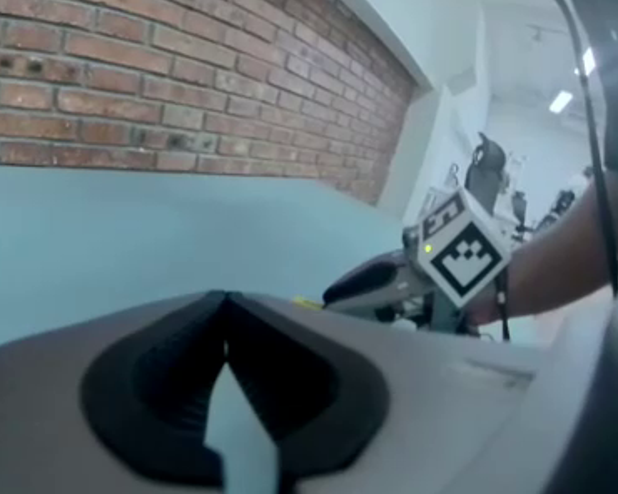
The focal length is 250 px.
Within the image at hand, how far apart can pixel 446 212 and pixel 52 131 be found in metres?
0.63

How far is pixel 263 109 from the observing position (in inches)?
25.58

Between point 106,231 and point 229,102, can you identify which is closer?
point 106,231

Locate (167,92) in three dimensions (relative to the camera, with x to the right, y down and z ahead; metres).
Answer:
(-0.293, -0.329, 0.419)

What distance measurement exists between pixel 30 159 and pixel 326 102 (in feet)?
3.03

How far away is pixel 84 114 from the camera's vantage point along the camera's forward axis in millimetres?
312

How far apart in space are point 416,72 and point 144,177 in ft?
4.57

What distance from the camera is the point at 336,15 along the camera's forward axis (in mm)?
670

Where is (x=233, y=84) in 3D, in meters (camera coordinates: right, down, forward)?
(-0.173, -0.408, 0.533)

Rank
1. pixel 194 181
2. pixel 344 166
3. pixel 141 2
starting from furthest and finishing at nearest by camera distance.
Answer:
1. pixel 344 166
2. pixel 194 181
3. pixel 141 2

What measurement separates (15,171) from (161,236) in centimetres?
33.5

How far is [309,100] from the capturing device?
0.78 metres

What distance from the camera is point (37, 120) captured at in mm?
248

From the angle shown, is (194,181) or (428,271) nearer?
(428,271)

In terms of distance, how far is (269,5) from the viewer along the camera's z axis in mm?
477

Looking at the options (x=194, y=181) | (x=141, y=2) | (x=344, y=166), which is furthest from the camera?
(x=344, y=166)

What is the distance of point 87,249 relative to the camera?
236 mm

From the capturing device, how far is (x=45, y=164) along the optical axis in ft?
0.99

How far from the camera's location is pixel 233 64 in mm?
500

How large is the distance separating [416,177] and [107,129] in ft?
5.50

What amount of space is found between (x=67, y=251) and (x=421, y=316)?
408mm

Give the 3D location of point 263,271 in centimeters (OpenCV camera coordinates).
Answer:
(-6.3, 3.5, 36.5)

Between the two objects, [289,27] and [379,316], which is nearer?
[379,316]
